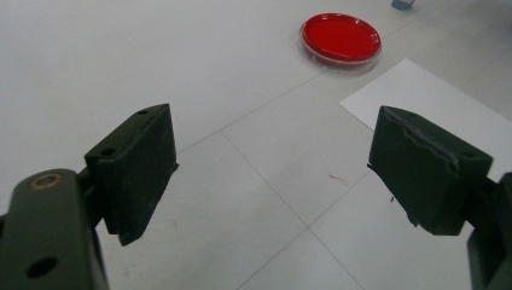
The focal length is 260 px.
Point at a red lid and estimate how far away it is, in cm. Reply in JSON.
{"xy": [339, 36], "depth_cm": 25.7}
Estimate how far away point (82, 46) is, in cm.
24.4
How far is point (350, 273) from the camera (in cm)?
14.4
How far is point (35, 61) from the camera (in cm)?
22.7
